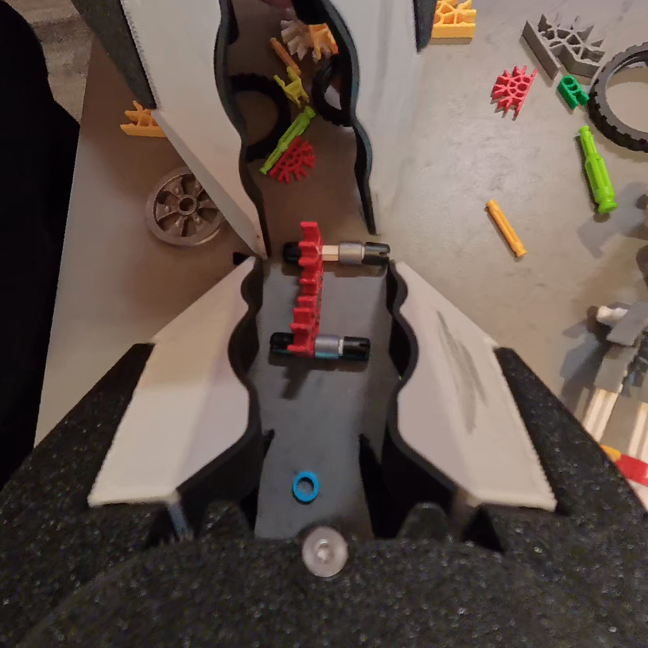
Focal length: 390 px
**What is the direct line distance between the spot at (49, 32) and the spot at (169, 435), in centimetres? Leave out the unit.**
211.6

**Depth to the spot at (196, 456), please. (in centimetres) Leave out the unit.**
6.9

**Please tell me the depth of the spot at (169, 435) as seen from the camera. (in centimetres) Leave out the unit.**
7.2

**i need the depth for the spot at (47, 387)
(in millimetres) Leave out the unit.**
168

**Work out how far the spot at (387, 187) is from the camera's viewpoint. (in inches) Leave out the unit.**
5.4

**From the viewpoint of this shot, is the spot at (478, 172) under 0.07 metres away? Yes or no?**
no

